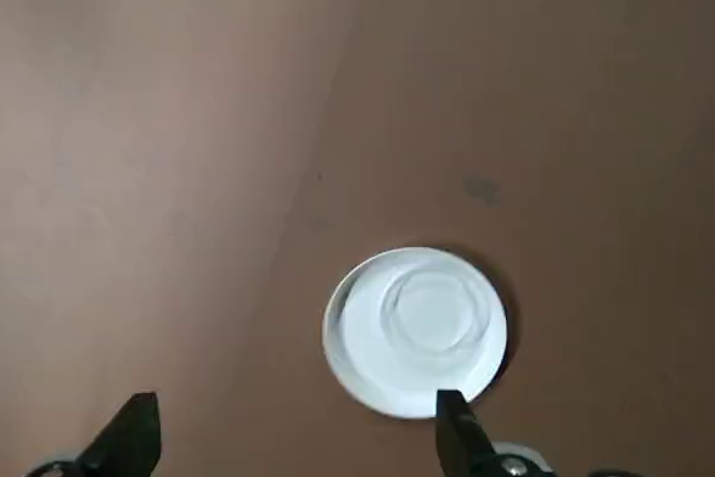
- On which side, left or right, of the fingers is the ringed dish @ [415, 330]?
- Right.
- Give the depth of the ringed dish @ [415, 330] relative to the camera. (Unit: centimetres)
- Roughly 49.3 cm.
